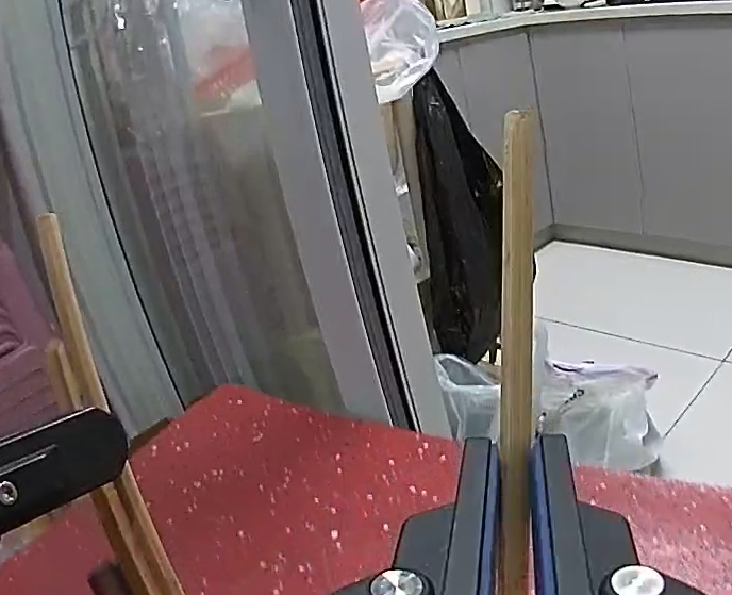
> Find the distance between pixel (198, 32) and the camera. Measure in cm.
I'd estimate 67.5 centimeters.
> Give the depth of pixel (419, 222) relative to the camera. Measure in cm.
Maybe 86.0 centimeters.
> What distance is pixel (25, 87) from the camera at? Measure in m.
0.975 meters, roughly.
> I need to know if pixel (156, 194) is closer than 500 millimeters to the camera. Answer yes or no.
no
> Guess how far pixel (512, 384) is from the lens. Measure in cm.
Approximately 12.6 centimeters.
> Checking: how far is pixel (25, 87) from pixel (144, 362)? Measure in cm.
I get 53.5 centimeters.
